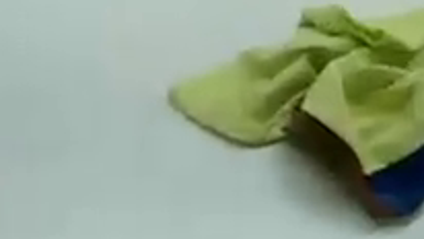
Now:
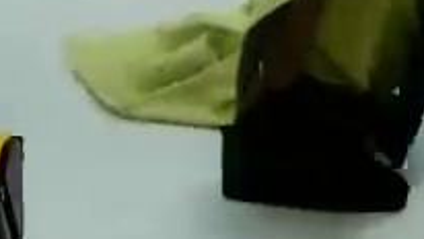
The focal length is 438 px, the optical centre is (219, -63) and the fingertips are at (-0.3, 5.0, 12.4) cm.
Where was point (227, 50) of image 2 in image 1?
[320, 68]
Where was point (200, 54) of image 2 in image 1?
[302, 75]
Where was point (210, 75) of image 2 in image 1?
[306, 92]
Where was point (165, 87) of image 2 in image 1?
[268, 109]
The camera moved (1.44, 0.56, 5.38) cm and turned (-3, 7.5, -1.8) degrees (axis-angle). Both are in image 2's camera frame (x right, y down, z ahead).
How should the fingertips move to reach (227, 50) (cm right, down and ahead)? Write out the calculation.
In image 1: (320, 68)
Lens distortion: too large to triangulate
Estimated depth ~ 33.8 cm
Right of the camera ~ 0.6 cm
Down from the camera ~ 8.9 cm
From the fingertips = (right, down, depth) - fingertips = (0.6, 8.9, 33.8) - (-0.3, 5.0, 12.4) = (0.9, 3.9, 21.4) cm
If I closed now, would that point be between the fingertips? no
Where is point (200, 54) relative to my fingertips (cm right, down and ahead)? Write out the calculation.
In image 1: (302, 75)
Lens distortion: too large to triangulate
Estimated depth ~ 33.3 cm
Right of the camera ~ -1.5 cm
Down from the camera ~ 9.1 cm
From the fingertips = (right, down, depth) - fingertips = (-1.5, 9.1, 33.3) - (-0.3, 5.0, 12.4) = (-1.2, 4.1, 20.9) cm
If I closed now, would that point be between the fingertips? no
